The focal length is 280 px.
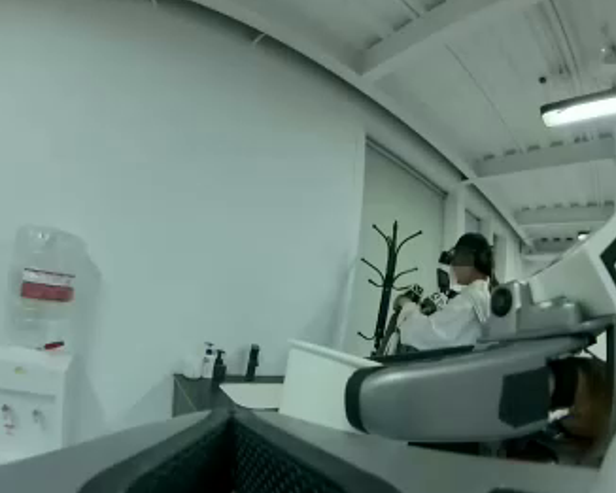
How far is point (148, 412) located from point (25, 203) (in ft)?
3.61

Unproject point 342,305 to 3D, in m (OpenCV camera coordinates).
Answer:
(0.231, 0.371, 1.843)

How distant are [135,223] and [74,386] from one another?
0.76 meters

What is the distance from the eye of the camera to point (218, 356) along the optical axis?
1215mm

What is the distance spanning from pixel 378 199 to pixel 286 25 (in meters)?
1.41

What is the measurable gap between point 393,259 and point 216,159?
1137mm

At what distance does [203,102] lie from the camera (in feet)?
4.40

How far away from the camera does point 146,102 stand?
3.780ft

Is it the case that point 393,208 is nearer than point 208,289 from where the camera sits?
No

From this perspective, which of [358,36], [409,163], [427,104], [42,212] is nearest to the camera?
[42,212]

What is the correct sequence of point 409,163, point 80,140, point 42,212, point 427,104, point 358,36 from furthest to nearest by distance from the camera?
point 409,163 > point 427,104 > point 358,36 > point 80,140 > point 42,212

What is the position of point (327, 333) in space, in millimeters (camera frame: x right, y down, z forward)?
(136, 535, 1753)

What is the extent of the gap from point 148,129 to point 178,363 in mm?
1129

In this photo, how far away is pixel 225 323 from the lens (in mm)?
1328

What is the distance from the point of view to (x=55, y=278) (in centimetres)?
69.9

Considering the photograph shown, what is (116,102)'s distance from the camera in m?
1.06

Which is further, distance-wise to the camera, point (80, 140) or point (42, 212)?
point (80, 140)

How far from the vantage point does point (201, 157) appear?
1313mm

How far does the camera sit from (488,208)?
3.57m

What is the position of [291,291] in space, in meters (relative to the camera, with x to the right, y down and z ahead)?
(-0.085, 0.253, 1.597)

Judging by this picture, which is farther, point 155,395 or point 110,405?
point 155,395

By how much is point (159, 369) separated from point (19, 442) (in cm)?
66.7

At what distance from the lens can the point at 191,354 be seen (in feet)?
3.96
